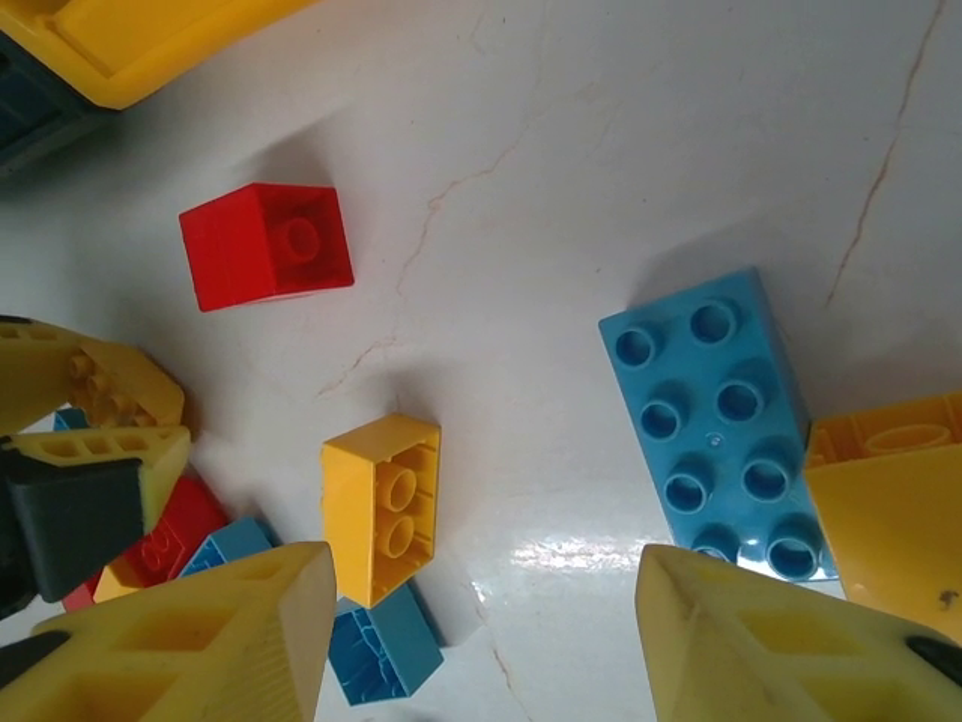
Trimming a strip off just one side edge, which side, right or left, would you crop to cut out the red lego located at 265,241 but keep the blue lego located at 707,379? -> left
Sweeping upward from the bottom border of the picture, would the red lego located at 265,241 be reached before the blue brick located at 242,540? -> no
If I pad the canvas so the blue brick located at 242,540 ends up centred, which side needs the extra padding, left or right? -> left
